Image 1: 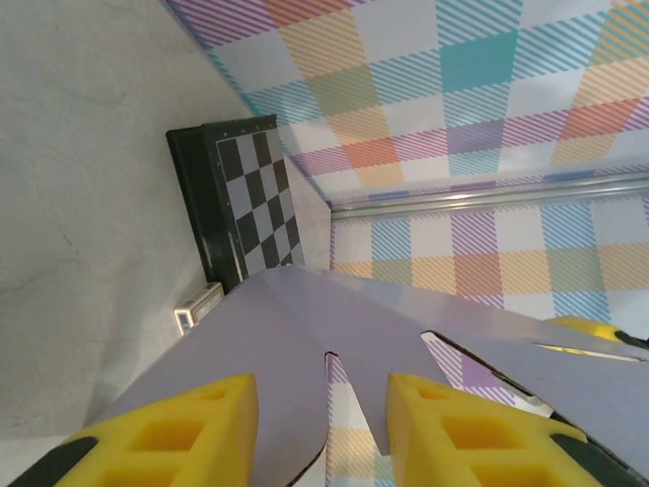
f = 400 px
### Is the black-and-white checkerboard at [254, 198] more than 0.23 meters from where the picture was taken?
Yes.

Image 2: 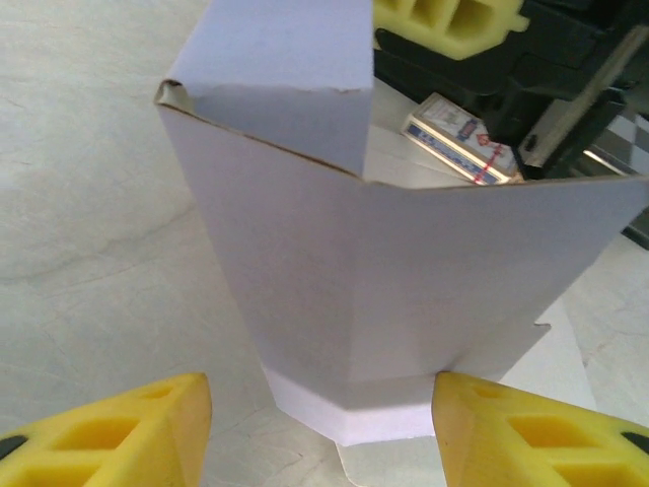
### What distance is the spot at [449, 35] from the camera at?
0.107 meters.

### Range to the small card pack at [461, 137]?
0.313 meters.

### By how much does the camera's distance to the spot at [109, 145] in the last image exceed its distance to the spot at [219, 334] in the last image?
0.046 meters.

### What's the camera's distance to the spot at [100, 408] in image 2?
0.073 meters.

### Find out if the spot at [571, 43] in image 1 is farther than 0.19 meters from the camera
Yes.

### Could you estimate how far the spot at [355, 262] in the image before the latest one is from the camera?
0.913 meters.

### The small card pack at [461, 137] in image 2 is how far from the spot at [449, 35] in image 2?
0.222 meters.

